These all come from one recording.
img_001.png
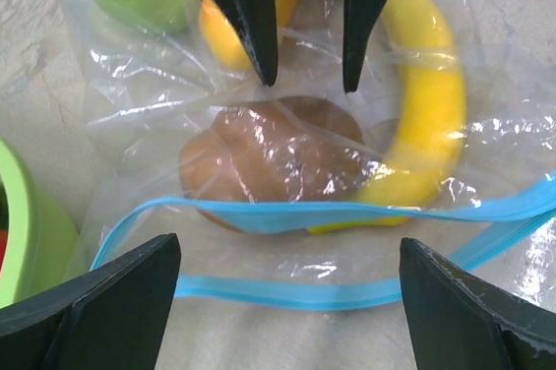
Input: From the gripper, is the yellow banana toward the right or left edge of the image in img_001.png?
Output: Right.
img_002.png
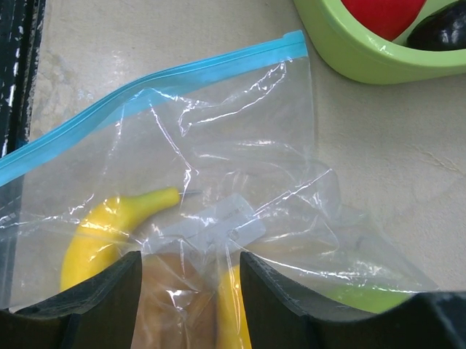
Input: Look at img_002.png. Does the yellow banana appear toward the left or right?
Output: Left.
